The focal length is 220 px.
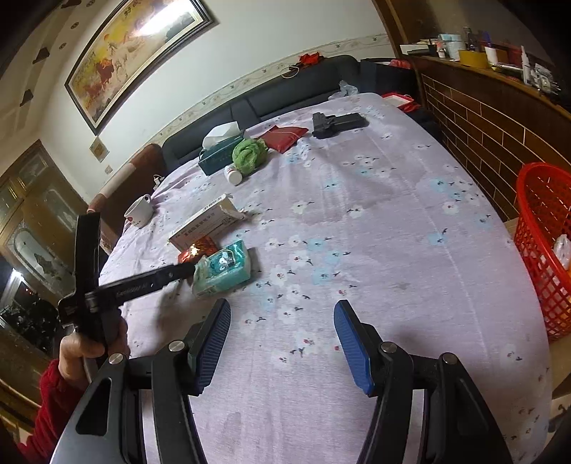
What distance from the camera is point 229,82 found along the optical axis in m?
1.363

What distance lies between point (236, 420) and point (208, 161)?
1.829 feet

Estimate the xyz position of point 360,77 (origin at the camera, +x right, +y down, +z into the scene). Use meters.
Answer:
(0.474, -1.013, 0.965)

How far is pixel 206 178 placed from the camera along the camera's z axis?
1.807 feet

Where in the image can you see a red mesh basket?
(542, 246)

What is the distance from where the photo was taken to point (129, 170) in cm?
149.4

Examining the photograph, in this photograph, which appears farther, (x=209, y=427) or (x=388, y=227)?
(x=388, y=227)

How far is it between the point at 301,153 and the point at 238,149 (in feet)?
0.448

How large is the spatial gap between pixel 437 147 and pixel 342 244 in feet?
0.755

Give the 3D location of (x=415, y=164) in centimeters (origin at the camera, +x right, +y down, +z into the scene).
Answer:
(18.3, -11.3, 24.4)

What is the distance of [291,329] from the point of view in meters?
0.185

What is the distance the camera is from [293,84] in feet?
3.841

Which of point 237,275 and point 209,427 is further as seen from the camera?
point 237,275

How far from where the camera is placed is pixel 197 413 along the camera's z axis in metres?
0.156

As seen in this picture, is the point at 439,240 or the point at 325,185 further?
the point at 325,185

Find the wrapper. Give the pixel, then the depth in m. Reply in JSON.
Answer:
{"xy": [198, 250], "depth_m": 0.295}

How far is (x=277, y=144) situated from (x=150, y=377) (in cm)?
48.4

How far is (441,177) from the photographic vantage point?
206 millimetres

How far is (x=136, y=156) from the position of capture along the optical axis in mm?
1606
